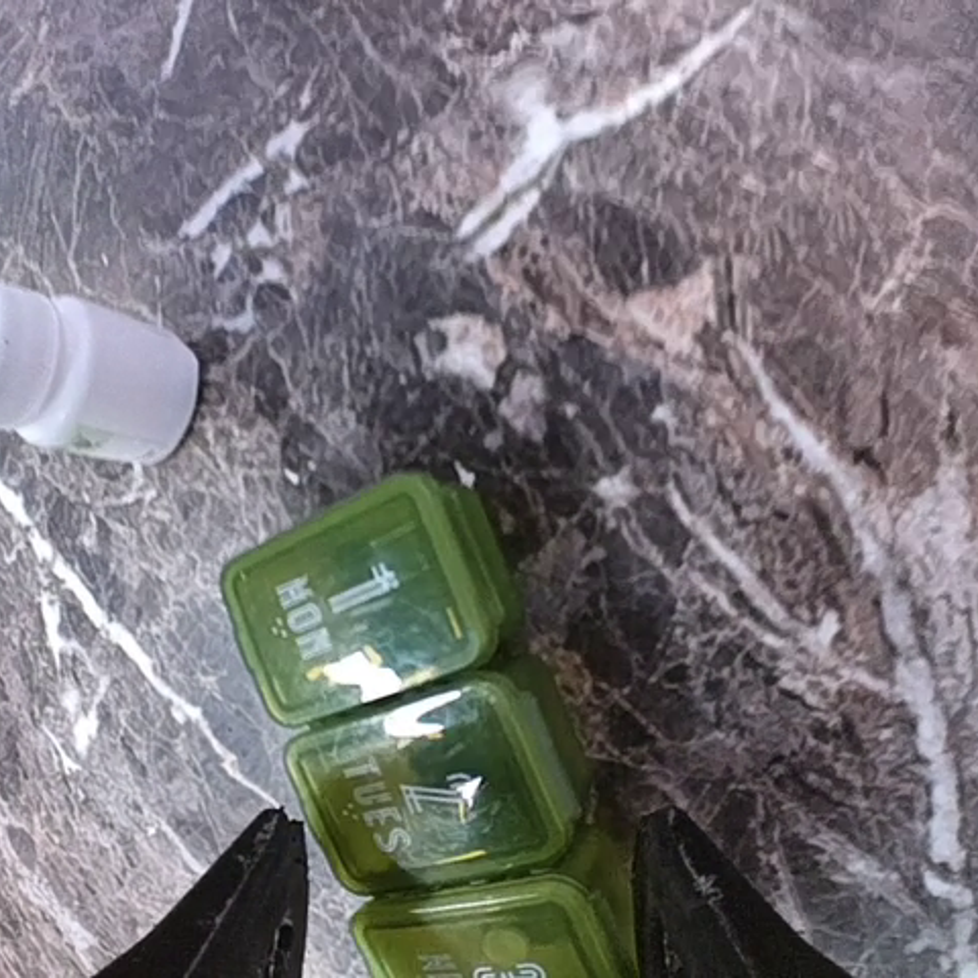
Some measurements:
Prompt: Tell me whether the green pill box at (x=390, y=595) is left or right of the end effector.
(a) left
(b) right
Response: a

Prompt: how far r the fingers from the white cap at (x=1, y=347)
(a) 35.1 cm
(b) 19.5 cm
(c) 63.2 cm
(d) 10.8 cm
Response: d

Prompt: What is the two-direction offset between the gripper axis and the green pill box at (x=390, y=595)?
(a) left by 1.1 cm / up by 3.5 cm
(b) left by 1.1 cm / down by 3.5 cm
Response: a

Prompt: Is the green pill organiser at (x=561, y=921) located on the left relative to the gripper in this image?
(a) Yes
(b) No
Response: b

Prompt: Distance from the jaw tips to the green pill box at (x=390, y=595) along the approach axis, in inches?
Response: 0.6 in.

